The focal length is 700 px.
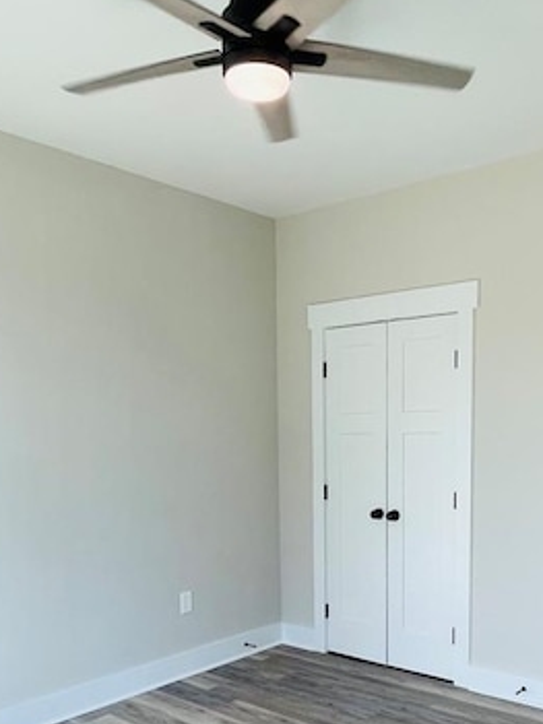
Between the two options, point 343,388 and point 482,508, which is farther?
point 343,388

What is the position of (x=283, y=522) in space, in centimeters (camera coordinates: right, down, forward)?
(10, 114, 468)

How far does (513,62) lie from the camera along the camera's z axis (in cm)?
284

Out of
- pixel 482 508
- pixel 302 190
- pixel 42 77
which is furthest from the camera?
pixel 302 190

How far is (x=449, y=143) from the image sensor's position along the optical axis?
3.60 metres

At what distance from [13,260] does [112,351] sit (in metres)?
0.64

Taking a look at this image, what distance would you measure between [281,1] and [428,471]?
107 inches

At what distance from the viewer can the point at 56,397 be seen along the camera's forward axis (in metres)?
3.62

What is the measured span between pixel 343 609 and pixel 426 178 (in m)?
2.64

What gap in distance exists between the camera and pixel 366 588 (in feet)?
13.8

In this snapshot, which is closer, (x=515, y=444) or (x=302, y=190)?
(x=515, y=444)

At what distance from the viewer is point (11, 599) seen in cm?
333

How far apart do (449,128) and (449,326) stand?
1022 mm

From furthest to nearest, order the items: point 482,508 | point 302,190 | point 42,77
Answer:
1. point 302,190
2. point 482,508
3. point 42,77

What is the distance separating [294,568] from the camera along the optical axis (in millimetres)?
4599

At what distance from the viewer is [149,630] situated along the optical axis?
386cm

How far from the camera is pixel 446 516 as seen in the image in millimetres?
3842

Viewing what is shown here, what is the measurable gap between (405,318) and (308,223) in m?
0.98

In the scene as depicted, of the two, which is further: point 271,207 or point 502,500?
point 271,207

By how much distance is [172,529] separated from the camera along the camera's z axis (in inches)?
159

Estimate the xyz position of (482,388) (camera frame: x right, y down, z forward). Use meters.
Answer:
(1.16, 0.18, 3.75)

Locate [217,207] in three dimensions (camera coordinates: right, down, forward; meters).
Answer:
(-0.29, -0.86, 4.53)

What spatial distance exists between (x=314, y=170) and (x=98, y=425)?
1.78 meters
